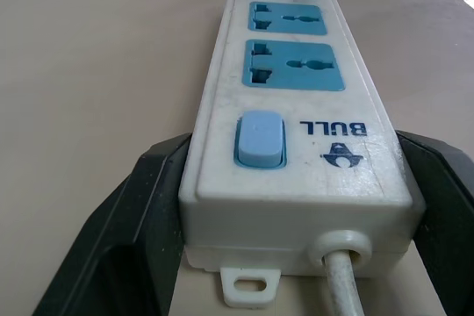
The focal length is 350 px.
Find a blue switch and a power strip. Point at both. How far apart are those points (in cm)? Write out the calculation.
Blue switch: pixel (261, 140), depth ≈ 8.8 cm
Power strip: pixel (298, 176), depth ≈ 8.4 cm
Gap in the image plane ≈ 1.2 cm
Depth gap = 8.8 − 8.4 = 0.4 cm
Total distance = √(gap in the image plane² + depth gap²) = √(1.2² + 0.4²) = 1.3 cm
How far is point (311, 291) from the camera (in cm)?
9.6
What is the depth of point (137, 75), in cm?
17.8
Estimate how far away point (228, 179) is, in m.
0.082
